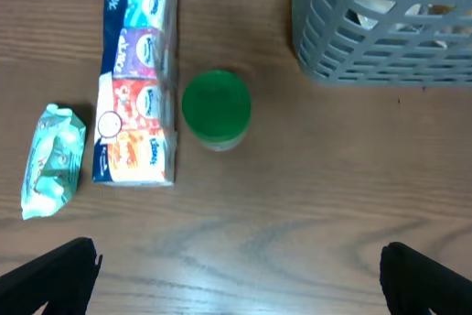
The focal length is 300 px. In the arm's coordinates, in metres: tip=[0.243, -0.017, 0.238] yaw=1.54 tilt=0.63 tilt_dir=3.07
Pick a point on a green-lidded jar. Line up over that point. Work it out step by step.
Green-lidded jar: at (217, 108)
Spot straight below the gripper: (229, 217)
Error right in the image: about -0.014 m
Error up in the image: about 0.104 m
Image right, in the arm's axes = (cos(yaw), sin(yaw)) = (cos(1.54), sin(1.54)) = (0.031, 1.000)
Image up, in the arm's axes = (-sin(yaw), cos(yaw)) = (-1.000, 0.031)
Move = error right * image right + error up * image up = -0.014 * (0.031, 1.000) + 0.104 * (-1.000, 0.031) = (-0.104, -0.011) m
Target = tip + move = (0.243, -0.017) + (-0.104, -0.011) = (0.139, -0.028) m
Length of the move = sqrt((-0.104)^2 + (-0.011)^2) = 0.105 m
Already lined up (within 0.02 m)? 0.105 >= 0.02, so no
